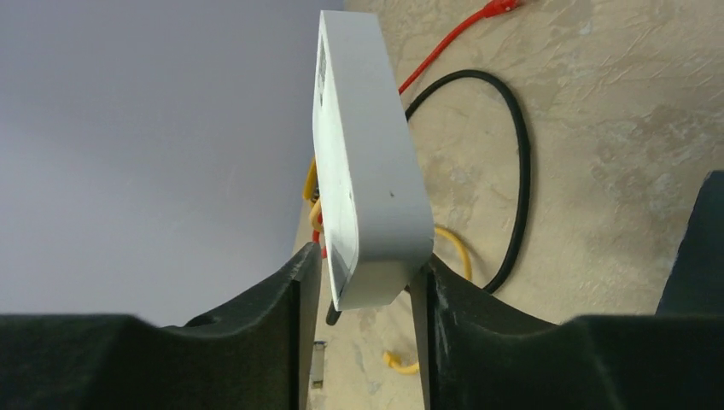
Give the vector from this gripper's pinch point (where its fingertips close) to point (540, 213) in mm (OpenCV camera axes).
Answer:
(109, -24, 84)

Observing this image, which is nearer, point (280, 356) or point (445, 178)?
point (280, 356)

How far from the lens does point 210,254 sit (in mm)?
622

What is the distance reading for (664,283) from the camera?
169mm

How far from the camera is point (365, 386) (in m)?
0.39

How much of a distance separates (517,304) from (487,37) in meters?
0.21

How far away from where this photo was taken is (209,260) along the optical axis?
24.56 inches

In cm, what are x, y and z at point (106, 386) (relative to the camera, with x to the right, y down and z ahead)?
(-2.5, 1.6, 3.4)

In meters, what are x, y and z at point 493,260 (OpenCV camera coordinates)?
(0.087, 0.035, 0.259)

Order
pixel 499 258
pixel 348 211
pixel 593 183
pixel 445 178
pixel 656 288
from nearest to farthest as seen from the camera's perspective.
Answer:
1. pixel 348 211
2. pixel 656 288
3. pixel 593 183
4. pixel 499 258
5. pixel 445 178

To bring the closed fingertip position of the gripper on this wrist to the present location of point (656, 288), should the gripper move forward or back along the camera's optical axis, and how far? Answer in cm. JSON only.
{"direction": "forward", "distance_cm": 2.3}

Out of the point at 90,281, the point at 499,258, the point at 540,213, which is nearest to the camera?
the point at 540,213

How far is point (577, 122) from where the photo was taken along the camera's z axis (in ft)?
0.71

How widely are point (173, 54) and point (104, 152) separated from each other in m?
0.17

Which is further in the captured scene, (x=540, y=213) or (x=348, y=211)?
(x=540, y=213)

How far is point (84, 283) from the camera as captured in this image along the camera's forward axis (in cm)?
55.5

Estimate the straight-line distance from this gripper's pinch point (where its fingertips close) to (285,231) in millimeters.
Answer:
540

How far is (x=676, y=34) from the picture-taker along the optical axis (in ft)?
0.58

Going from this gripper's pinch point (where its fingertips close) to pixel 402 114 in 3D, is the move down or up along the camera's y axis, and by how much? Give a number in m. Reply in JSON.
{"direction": "up", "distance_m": 0.057}

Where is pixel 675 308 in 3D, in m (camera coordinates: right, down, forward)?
(0.107, 0.034, 0.128)

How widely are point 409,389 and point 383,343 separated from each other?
54 mm

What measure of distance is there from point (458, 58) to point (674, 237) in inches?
8.64

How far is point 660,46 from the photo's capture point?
0.601ft

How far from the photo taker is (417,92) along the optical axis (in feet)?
1.22

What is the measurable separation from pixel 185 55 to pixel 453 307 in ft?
1.97

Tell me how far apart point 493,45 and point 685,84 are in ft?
0.47

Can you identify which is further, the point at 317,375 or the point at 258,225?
the point at 258,225
